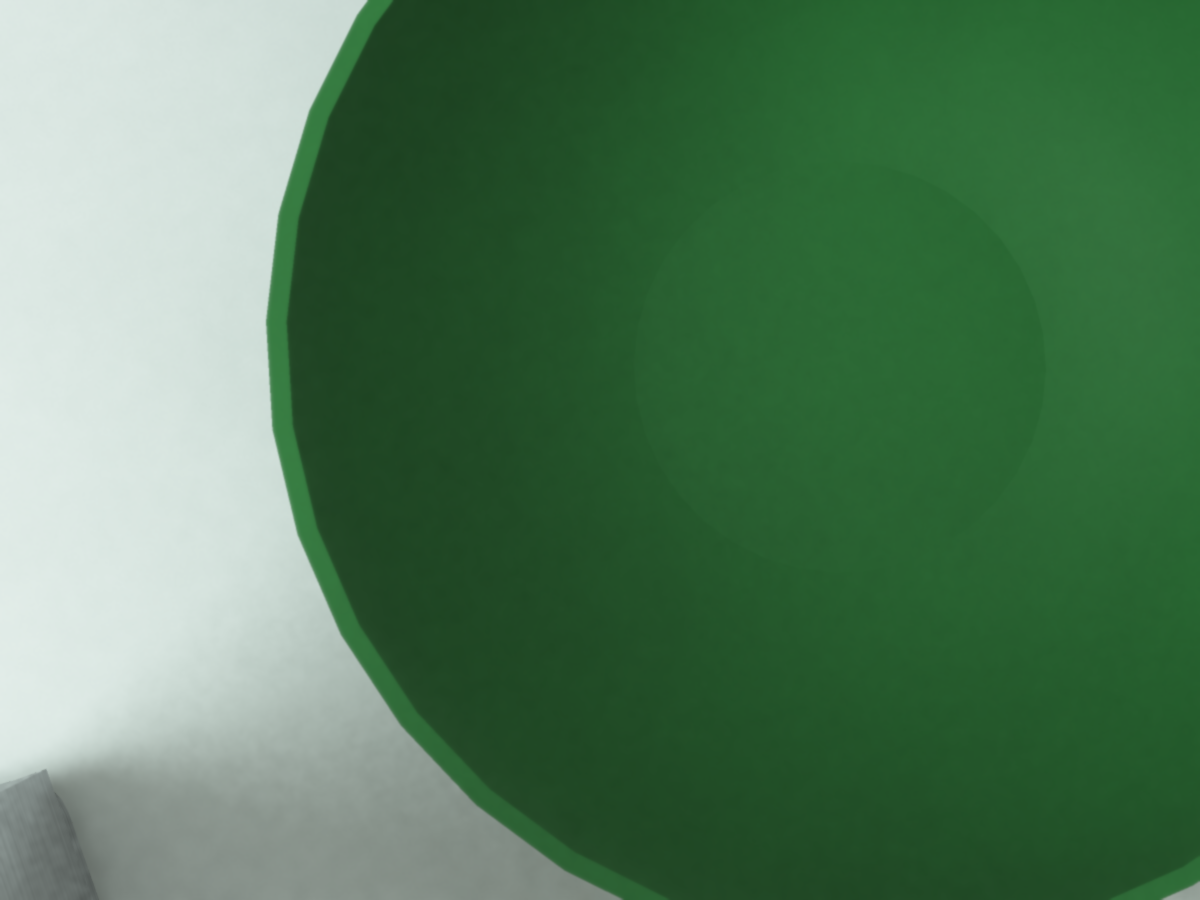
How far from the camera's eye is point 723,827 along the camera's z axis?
1.049 feet

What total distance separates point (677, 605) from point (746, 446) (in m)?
0.031

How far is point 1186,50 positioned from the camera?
33.1 cm

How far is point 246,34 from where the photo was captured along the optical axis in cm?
36.2

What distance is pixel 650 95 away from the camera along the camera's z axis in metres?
0.349

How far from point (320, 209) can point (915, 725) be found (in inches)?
5.20

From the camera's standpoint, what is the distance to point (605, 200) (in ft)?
1.160

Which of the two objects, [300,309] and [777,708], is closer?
[300,309]

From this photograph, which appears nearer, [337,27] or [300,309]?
[300,309]

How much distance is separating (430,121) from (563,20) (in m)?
0.029

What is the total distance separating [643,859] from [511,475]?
0.074m

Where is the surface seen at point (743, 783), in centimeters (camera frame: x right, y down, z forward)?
(2.4, 5.5, 33.0)

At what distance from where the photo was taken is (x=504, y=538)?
1.114 feet

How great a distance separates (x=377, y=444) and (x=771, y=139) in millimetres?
91

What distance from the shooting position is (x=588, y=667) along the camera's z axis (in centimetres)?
33.6

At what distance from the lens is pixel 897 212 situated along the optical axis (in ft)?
1.169

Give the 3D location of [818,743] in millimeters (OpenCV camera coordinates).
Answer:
(37, 49, 339)

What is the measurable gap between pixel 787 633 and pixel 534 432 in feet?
0.185

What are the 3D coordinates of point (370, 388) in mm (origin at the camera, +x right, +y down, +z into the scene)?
(-37, -10, 322)

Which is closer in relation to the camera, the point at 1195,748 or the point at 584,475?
the point at 1195,748

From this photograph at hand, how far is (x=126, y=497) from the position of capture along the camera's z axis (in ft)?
1.181
